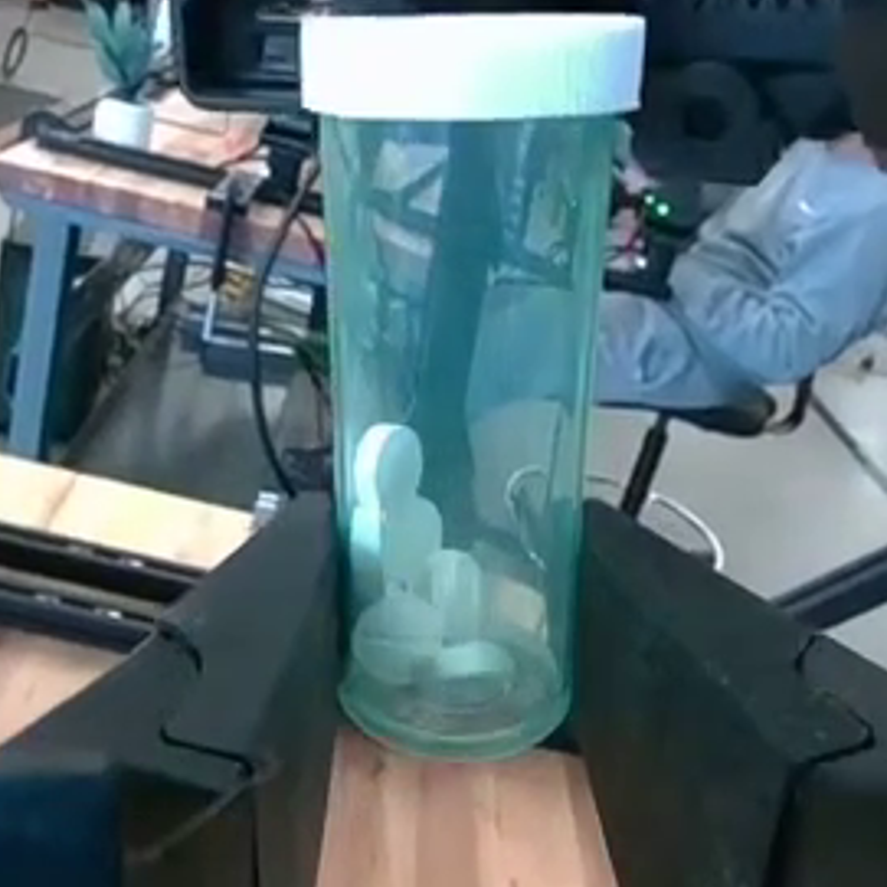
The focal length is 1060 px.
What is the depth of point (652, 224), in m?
1.765
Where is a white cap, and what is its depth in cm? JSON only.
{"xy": [440, 67], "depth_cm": 7.9}
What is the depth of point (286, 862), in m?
0.067
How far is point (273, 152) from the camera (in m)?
1.639
